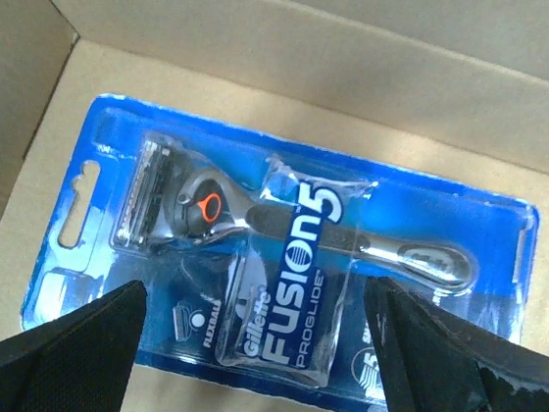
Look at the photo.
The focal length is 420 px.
<question>To reach the box at [502, 84] from the image centre, should the gripper move towards or away from the image's right edge?</question>
<answer>towards</answer>
<question>Which side of centre would the box at [502, 84] appear on in a copy of this photo wrongly mirrored left-to-right once, right or left?</question>
<answer>left</answer>
